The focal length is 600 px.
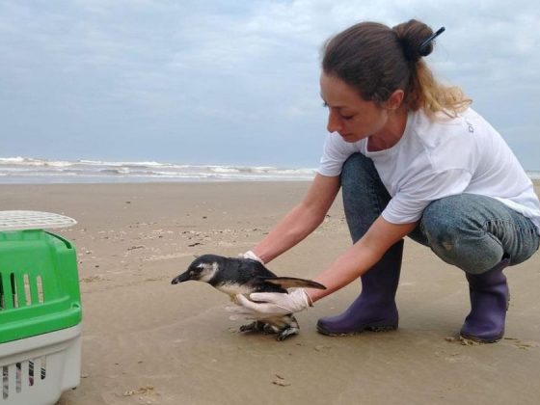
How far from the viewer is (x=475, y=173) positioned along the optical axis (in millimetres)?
2750

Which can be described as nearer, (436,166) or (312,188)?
(436,166)

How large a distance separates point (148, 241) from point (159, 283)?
1.82m

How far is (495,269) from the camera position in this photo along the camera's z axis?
284cm

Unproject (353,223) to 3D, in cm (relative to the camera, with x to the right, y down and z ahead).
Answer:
(42, 10, 303)

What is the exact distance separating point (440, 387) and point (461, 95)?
50.9 inches

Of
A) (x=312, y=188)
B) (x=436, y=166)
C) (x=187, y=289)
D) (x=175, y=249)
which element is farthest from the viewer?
(x=175, y=249)

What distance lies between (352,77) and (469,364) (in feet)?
4.28

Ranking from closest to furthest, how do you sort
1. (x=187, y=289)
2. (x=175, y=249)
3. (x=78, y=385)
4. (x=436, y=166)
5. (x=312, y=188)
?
(x=78, y=385) → (x=436, y=166) → (x=312, y=188) → (x=187, y=289) → (x=175, y=249)

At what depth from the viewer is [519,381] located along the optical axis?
2380 mm

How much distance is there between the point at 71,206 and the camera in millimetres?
8895

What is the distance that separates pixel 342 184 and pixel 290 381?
1106 mm

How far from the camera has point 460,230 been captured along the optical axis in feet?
8.25

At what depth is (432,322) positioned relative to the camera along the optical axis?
10.4ft

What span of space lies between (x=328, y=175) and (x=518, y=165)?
3.04 feet

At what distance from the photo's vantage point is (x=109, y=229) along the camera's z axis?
641 cm

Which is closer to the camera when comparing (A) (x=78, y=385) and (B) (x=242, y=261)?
(A) (x=78, y=385)

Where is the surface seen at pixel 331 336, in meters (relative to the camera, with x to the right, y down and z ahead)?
(0.30, 0.65, 2.90)

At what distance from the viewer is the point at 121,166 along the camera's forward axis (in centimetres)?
2468

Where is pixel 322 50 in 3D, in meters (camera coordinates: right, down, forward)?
(0.22, -0.63, 2.47)

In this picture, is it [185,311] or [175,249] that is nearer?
[185,311]

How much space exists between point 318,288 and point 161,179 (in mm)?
15918

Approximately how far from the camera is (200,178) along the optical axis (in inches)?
805
